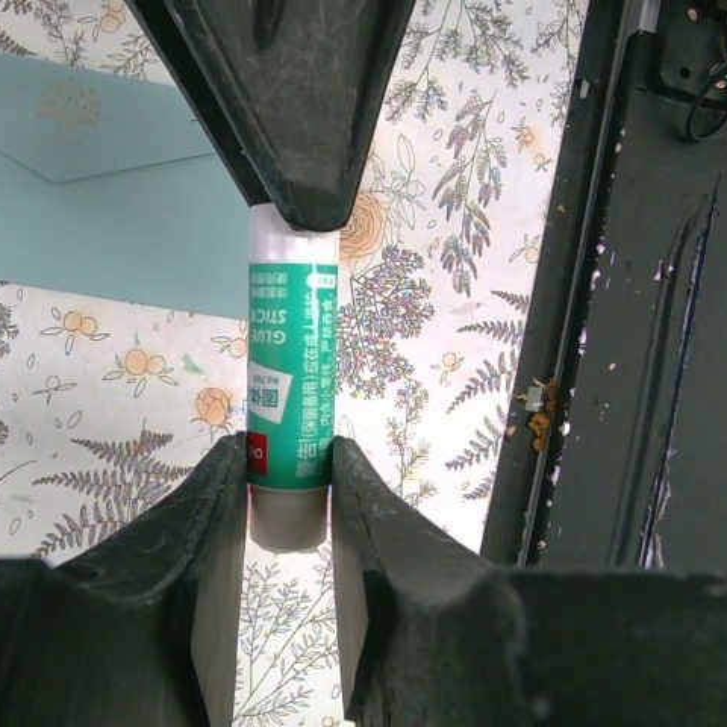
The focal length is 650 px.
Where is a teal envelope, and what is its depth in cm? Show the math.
Position in the image: (2, 182)
Opposite edges: (21, 284), (58, 65)
Span in pixels = sqrt((58 - 21)**2 + (284 - 65)**2) = 222 px
Actual span ~ 11.0 cm
Distance = focal length * actual span / span in pixels = 650 * 11.0 / 222 = 32.2 cm
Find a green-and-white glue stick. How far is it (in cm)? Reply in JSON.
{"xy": [291, 377], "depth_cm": 13.4}
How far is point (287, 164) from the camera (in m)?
0.120
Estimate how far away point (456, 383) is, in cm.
34.5
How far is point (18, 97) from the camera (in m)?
0.316
